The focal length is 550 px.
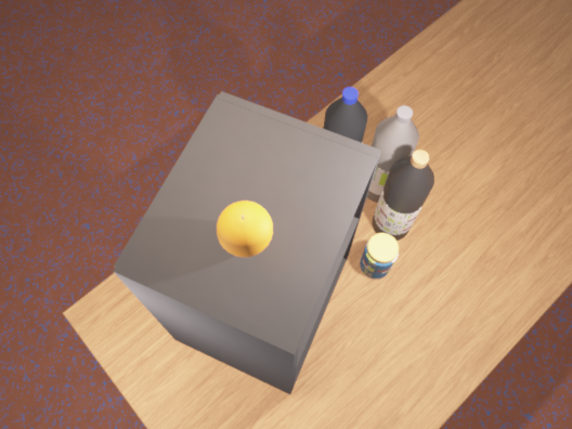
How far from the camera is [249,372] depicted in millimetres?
1088

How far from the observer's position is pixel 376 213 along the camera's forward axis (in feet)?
4.007

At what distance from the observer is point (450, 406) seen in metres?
1.122

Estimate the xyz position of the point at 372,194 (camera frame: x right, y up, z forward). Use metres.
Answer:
(0.200, 0.047, 1.279)

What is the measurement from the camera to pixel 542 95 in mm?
1430

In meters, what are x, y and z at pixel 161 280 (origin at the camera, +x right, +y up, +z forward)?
(-0.167, -0.088, 0.738)

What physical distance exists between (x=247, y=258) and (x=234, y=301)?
6.2cm

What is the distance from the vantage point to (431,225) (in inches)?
50.44

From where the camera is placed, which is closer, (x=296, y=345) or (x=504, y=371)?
(x=296, y=345)

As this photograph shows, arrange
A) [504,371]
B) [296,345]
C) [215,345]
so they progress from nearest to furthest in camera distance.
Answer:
[296,345] < [215,345] < [504,371]

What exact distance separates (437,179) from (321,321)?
0.450 m

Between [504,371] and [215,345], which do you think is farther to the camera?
[504,371]

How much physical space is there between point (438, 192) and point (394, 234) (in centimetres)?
18.0

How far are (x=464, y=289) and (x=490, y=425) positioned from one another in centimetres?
83.4

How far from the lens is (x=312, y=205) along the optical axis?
2.570 feet

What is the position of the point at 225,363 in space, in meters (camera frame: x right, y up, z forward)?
(-0.124, -0.307, 1.139)

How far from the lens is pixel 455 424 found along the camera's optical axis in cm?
181.7

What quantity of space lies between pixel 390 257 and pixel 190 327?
0.445m

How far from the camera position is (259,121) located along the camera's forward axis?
84.0cm

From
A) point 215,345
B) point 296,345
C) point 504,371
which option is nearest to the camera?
point 296,345

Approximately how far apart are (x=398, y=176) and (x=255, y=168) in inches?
13.90

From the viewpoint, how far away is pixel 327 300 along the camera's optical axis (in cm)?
119.4
